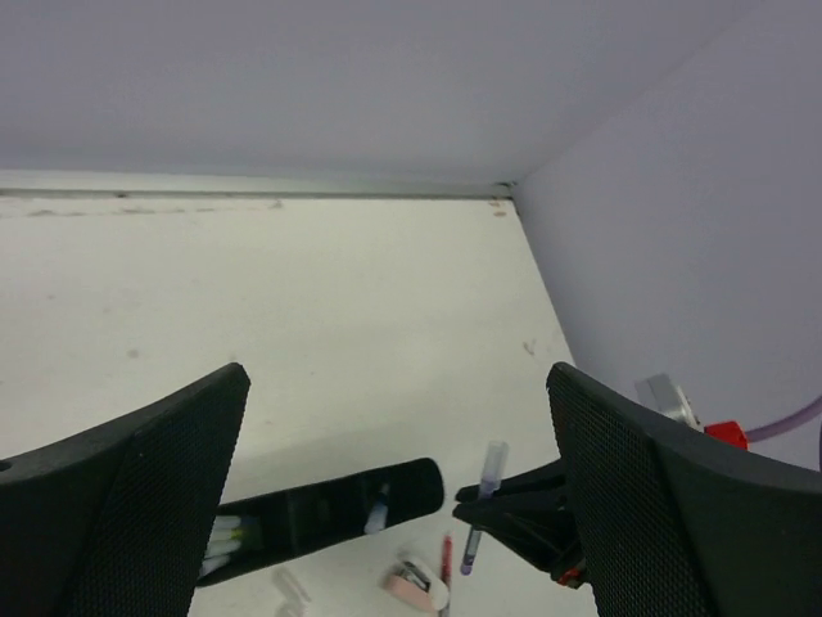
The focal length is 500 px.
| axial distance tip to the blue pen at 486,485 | 2.8 inches |
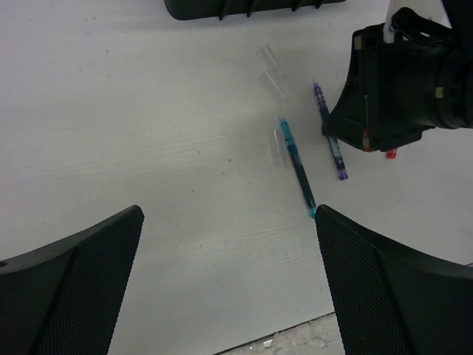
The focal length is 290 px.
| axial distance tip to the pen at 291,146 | 6.3 inches |
